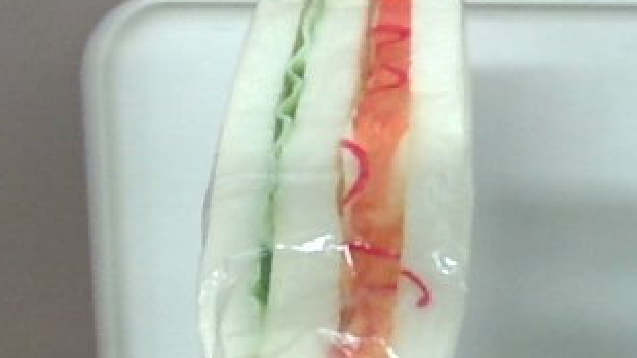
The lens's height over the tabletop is thirty-three centimetres.
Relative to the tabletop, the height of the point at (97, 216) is zero centimetres.
